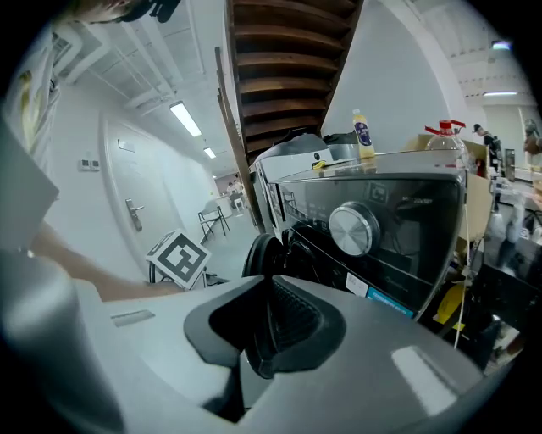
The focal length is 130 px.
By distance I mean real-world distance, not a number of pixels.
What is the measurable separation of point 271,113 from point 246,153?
0.631 metres

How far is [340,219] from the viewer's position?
13.8cm

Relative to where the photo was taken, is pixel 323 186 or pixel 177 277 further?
pixel 323 186

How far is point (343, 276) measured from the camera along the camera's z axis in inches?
7.00

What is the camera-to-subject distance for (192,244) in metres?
0.165

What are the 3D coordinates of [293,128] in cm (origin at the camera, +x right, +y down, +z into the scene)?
(30.6, -115.1, 149.0)

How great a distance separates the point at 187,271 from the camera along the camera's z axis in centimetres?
14.3

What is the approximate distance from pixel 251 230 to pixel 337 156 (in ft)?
6.012

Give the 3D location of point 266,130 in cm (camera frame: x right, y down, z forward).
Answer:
(-4.8, -104.6, 140.0)

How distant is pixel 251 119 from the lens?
122.5cm

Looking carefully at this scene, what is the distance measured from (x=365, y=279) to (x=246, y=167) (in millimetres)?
1806

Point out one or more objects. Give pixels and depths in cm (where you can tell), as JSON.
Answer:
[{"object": "black front-loading washing machine", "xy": [381, 247], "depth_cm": 10.7}, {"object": "dark label", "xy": [363, 136], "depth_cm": 40.5}, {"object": "red cap", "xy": [445, 125]}, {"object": "round silver dial", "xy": [353, 230], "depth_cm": 12.2}]

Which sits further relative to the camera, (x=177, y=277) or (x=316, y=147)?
(x=316, y=147)

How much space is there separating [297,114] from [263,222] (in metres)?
1.432

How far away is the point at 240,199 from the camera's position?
12.530 ft

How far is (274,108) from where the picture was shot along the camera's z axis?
1179 millimetres

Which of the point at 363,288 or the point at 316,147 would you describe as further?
the point at 316,147

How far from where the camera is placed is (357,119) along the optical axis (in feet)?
1.275
